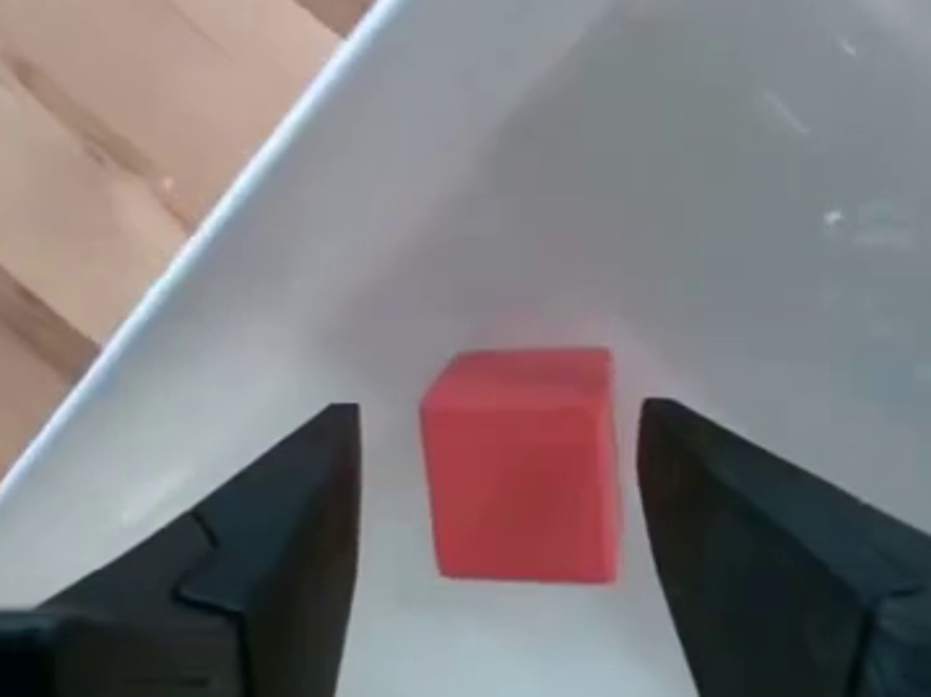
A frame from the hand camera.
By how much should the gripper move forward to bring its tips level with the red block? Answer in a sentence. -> The forward distance from the fingertips along the tool axis to the red block is 0.010 metres.
